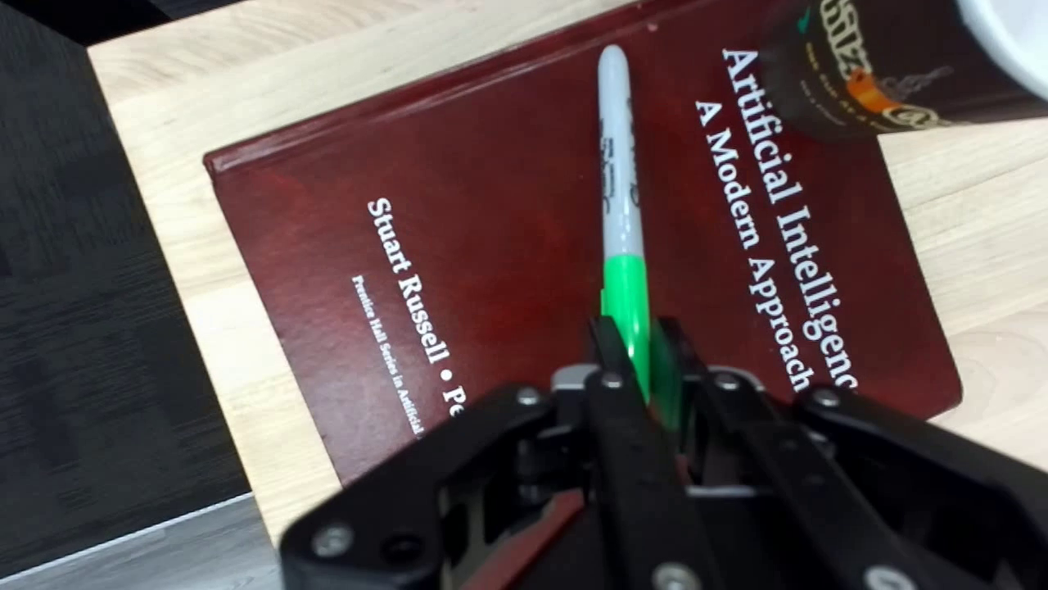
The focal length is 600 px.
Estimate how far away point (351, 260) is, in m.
0.219
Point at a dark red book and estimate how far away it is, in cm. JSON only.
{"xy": [490, 220], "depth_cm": 22.3}
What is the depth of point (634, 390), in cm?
12.5
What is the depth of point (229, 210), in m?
0.214
